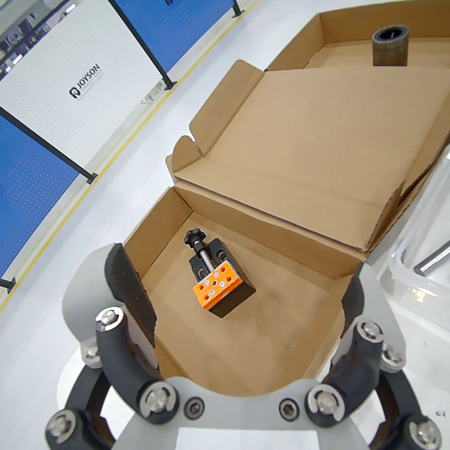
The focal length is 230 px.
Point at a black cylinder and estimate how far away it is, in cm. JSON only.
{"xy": [390, 45], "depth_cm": 30.0}
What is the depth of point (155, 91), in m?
2.488
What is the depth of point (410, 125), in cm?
23.5
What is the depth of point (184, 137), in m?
0.368
